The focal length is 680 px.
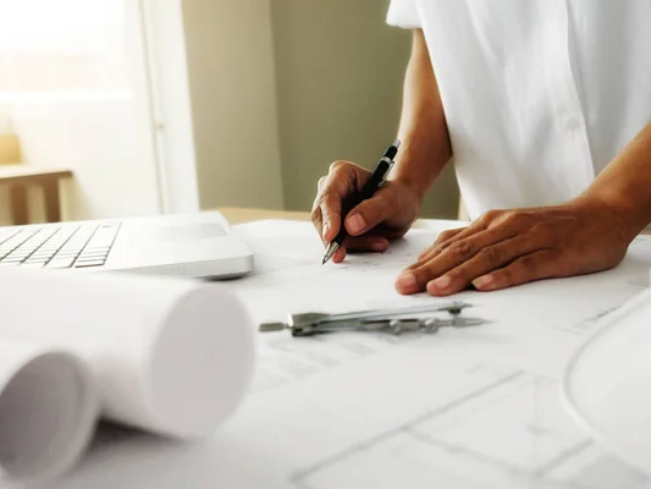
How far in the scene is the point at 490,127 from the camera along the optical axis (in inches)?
38.6

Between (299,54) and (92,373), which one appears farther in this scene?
(299,54)

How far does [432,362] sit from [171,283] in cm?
16

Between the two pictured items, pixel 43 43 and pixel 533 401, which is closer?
pixel 533 401

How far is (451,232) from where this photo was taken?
63 cm

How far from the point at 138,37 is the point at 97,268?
4.87ft

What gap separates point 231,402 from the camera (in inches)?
10.5

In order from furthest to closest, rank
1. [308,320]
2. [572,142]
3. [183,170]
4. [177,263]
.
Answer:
[183,170]
[572,142]
[177,263]
[308,320]

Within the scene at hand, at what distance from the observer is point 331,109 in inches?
79.0

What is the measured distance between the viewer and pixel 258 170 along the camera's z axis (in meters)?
1.99

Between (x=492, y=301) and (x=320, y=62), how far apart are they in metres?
1.59

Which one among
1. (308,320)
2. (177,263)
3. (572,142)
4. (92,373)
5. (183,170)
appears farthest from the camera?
(183,170)

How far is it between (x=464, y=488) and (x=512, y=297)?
0.93ft

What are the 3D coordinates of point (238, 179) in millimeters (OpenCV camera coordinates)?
(-249, -188, 1949)

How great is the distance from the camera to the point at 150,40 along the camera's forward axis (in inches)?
73.8

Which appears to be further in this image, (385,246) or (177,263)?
(385,246)

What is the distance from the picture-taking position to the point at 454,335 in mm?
405

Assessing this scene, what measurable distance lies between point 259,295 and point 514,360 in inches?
9.0

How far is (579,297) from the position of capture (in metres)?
0.49

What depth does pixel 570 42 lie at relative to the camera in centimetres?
86

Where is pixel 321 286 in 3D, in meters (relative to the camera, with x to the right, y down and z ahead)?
(0.00, 0.03, 0.55)

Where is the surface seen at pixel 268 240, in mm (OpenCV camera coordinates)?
(-67, -5, 788)

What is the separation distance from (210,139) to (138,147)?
0.24 metres
